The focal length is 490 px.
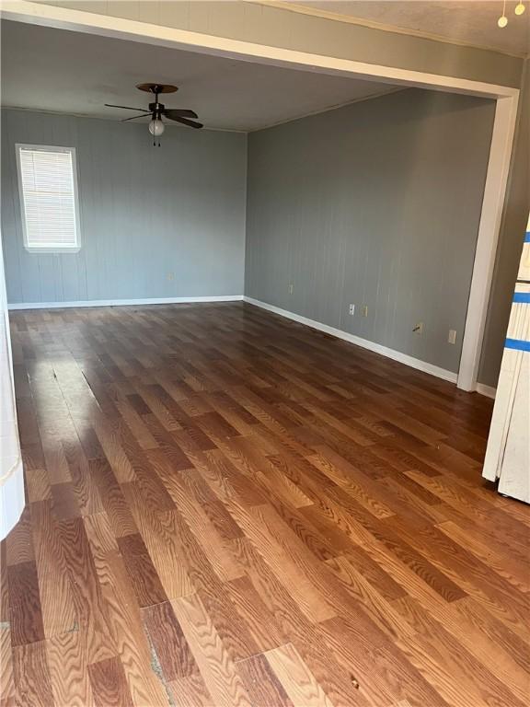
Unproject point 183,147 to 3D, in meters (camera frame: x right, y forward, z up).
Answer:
(-1.18, 7.14, 2.98)

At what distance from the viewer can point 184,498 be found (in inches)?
95.0

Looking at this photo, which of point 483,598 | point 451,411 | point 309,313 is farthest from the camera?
point 309,313

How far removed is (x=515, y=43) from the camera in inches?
126

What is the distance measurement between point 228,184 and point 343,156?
8.35ft

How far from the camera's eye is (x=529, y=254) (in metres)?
2.35

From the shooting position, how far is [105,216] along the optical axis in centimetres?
690

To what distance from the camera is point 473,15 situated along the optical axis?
2.78 meters

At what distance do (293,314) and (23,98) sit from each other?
4.08m

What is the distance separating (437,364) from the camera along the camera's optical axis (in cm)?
450

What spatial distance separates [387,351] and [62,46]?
3.87 metres

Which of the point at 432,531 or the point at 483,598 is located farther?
the point at 432,531

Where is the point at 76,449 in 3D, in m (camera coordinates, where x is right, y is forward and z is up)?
(-1.10, 2.89, -0.56)

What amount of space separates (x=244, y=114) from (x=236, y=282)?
2.59 meters

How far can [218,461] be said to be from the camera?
9.17ft

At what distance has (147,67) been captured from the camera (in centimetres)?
420

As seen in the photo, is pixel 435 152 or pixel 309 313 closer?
pixel 435 152

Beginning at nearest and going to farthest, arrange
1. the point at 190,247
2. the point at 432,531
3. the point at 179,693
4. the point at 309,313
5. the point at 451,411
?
the point at 179,693 → the point at 432,531 → the point at 451,411 → the point at 309,313 → the point at 190,247

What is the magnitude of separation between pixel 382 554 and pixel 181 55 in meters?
3.78

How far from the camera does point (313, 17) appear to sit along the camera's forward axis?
8.98 ft

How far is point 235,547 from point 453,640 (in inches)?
34.5

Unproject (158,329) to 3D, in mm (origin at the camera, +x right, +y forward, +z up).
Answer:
(-1277, 5926, 293)

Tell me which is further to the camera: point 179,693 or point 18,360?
point 18,360
